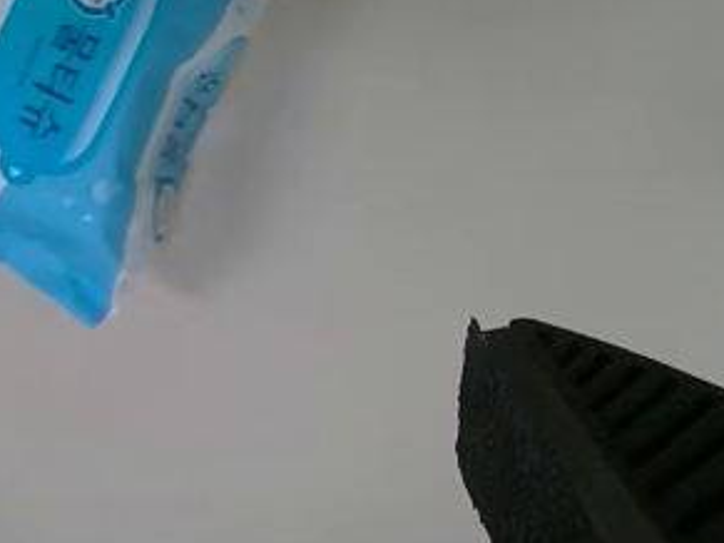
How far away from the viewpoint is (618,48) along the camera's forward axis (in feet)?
1.124

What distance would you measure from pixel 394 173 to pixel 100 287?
10.8 centimetres

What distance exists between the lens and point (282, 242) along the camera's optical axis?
1.106 feet

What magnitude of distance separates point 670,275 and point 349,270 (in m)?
0.103

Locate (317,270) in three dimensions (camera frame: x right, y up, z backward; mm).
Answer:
(-16, 0, -336)

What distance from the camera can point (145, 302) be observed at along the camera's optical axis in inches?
13.19

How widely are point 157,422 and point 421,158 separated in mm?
127

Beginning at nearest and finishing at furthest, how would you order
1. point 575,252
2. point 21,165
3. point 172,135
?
point 21,165 < point 172,135 < point 575,252

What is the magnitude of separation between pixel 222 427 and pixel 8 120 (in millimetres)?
125

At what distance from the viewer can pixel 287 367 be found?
334mm

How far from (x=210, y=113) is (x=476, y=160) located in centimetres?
9.2

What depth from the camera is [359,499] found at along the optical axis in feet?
1.084

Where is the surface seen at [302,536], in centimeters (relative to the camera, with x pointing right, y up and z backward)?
(-2.0, -8.9, -32.9)

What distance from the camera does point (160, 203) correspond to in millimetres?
312

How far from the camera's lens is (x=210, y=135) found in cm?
34.0

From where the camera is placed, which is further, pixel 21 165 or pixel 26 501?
pixel 26 501

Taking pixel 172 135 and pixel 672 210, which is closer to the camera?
pixel 172 135

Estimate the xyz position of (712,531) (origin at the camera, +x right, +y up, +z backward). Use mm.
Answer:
(28, -21, -83)

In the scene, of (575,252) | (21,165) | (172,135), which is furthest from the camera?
(575,252)

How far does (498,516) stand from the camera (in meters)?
0.108

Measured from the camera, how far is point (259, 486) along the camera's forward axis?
13.01 inches

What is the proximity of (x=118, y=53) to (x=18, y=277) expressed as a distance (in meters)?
0.101

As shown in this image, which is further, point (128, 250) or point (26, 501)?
point (26, 501)
